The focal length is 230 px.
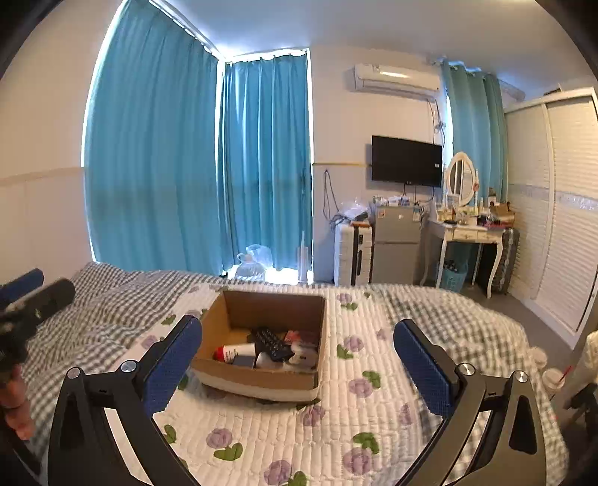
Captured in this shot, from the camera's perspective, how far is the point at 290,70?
185.7cm

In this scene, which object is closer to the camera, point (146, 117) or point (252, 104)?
point (146, 117)

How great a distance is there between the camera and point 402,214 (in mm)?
1728

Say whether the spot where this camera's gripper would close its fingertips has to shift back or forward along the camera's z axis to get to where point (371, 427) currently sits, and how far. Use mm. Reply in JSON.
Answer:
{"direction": "forward", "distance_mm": 128}

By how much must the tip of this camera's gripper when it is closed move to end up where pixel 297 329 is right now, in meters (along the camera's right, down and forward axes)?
(-0.005, 0.138, 0.362)

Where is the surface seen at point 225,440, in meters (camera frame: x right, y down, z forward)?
(-0.116, 0.299, 0.258)

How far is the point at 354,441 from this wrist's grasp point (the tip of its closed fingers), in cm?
27.8

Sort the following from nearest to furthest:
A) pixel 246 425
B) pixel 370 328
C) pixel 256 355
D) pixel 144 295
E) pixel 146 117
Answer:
1. pixel 246 425
2. pixel 256 355
3. pixel 370 328
4. pixel 144 295
5. pixel 146 117

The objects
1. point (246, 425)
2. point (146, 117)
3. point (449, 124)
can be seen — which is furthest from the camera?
point (449, 124)

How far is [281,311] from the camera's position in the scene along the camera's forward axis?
1.561ft

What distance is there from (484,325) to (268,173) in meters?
2.190

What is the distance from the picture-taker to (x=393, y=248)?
1807 mm

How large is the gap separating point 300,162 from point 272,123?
502mm

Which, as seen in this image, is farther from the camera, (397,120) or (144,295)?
(397,120)

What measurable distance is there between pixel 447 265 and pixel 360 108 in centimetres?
170.6

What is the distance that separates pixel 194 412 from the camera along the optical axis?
298 millimetres

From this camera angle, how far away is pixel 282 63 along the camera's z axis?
184.0cm

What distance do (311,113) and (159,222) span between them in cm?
168.0

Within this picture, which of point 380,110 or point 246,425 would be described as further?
point 380,110

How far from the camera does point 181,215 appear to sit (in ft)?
5.161

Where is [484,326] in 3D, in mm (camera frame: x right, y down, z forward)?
(386, 157, 344)

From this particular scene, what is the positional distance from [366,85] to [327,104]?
441 millimetres

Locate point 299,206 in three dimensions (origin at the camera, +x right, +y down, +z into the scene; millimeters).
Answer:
(6, -452, 2282)

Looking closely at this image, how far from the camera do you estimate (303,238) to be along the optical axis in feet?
7.722

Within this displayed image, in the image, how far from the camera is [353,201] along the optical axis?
6.913ft

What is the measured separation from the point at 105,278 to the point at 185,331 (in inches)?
36.29

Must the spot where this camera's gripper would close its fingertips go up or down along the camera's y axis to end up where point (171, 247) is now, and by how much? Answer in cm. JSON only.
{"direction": "up", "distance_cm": 6.3}
